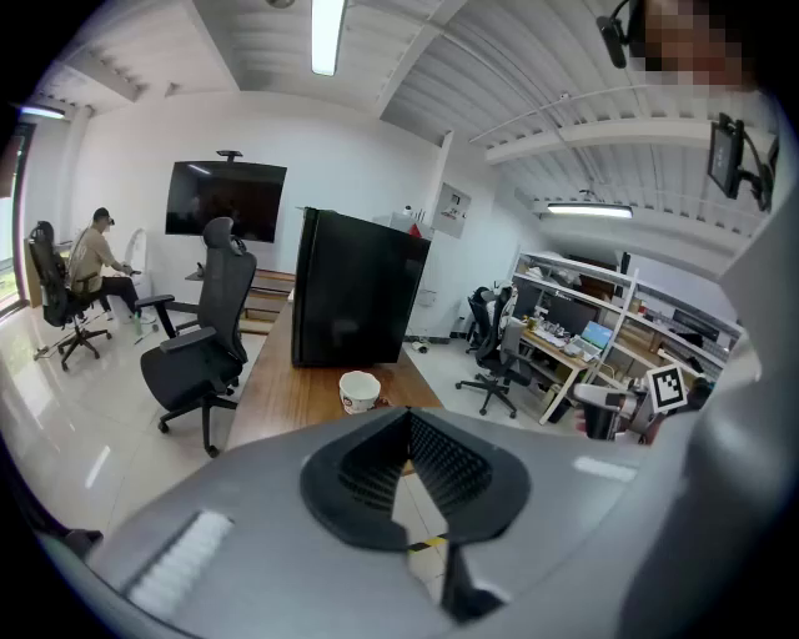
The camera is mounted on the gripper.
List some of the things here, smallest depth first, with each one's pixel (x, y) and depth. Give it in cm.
- wooden desk: [279, 397], 42.7 cm
- white paper cup: [358, 390], 49.5 cm
- black office chair: [502, 358], 152.4 cm
- wooden desk: [527, 338], 186.0 cm
- black office chair: [481, 330], 258.6 cm

